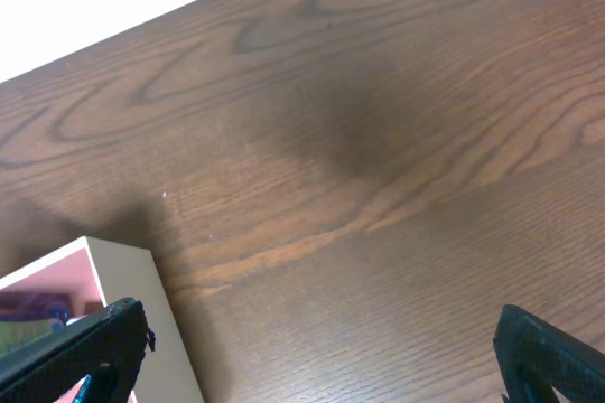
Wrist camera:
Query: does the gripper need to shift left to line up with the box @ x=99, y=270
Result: yes
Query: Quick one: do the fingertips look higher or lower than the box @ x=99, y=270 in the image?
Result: lower
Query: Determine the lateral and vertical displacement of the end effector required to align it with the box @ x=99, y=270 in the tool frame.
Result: 6.6 inches to the left, 3.7 inches down
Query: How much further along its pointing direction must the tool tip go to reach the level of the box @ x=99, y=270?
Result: 6.2 inches
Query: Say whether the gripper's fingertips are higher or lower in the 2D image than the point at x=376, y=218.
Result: lower
